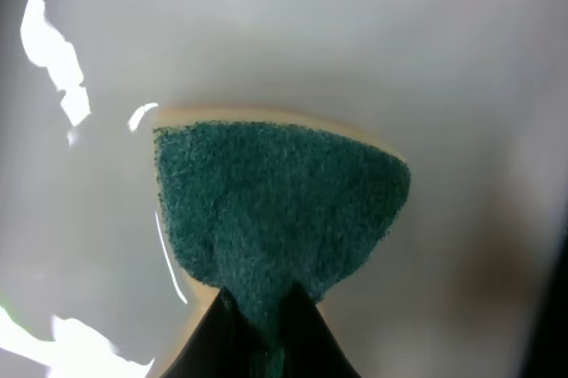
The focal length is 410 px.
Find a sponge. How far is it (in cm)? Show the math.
Location: (285, 188)
Endpoints: (156, 147), (340, 279)
Span in the image = √((340 − 156)² + (279 − 147)²) = 226 px
Physical span ≈ 5.4 cm
Distance = focal length × physical span / span in the image = 410 × 5.4 / 226 = 9.8 cm
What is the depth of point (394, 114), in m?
0.111
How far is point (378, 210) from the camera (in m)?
0.098
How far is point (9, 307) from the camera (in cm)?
10.7
